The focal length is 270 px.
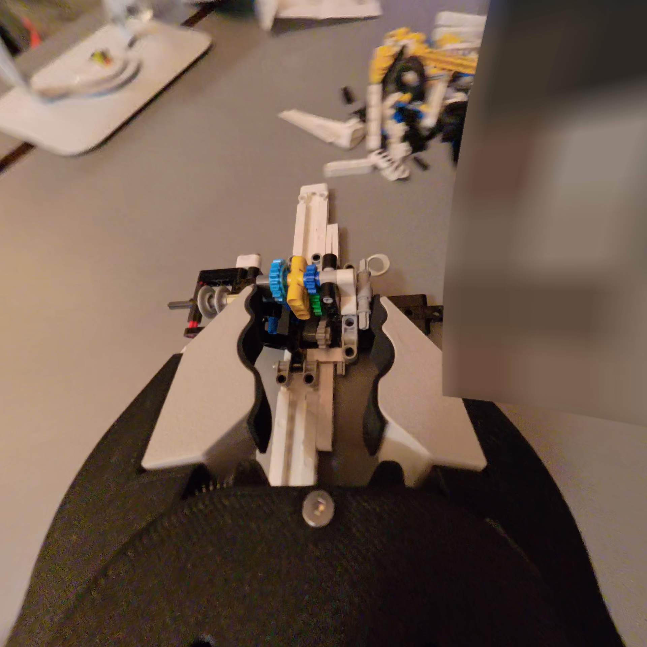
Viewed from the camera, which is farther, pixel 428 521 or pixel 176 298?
pixel 176 298

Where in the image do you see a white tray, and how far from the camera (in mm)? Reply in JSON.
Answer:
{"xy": [115, 94], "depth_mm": 292}

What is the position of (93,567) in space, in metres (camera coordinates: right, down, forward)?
(-0.039, 0.041, 0.046)

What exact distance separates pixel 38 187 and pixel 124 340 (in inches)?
7.74

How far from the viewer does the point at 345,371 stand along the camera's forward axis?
0.513 ft

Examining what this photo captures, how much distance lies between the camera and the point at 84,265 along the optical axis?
0.21 meters

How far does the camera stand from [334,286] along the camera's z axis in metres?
0.13

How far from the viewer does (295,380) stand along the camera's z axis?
154 millimetres

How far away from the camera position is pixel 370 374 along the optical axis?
16.7 centimetres

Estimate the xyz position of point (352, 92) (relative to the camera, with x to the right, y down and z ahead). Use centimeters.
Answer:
(3.0, -23.2, 27.2)

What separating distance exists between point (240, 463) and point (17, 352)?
0.746 ft

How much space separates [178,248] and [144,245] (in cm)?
2.9

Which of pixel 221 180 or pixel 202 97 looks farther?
pixel 202 97

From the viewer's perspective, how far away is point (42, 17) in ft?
6.52

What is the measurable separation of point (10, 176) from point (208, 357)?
34.4 centimetres

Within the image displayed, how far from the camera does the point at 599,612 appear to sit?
0.04 meters

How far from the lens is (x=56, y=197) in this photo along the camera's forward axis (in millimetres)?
244

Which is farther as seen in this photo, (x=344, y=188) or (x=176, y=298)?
(x=344, y=188)

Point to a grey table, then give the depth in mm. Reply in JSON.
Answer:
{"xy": [175, 217], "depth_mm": 226}
